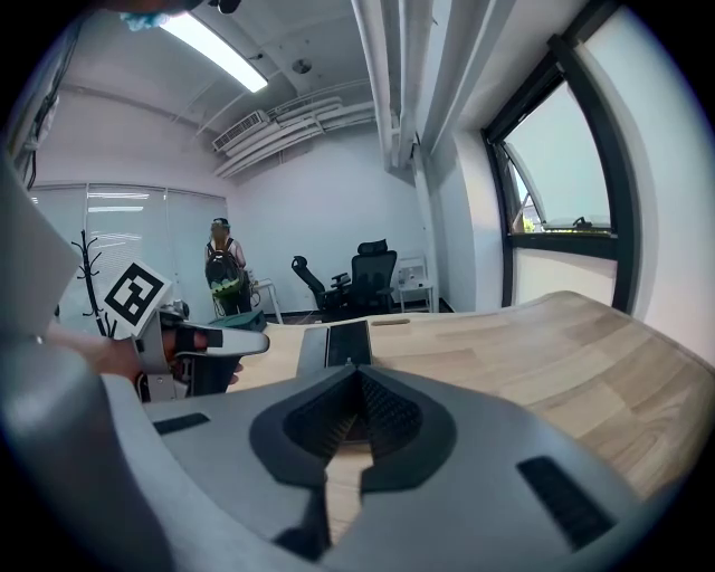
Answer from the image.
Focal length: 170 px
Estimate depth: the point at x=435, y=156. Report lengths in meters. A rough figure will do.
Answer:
About 1.4 m from the camera.
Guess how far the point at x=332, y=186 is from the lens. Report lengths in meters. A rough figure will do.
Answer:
Estimated at 2.1 m.
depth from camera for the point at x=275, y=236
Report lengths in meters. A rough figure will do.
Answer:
I'd say 2.4 m.
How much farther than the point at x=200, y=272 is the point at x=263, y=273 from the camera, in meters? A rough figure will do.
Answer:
by 0.8 m
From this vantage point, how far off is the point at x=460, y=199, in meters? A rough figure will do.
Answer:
1.1 m from the camera.
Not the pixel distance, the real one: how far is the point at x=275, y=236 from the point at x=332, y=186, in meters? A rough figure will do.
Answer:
Approximately 1.2 m.
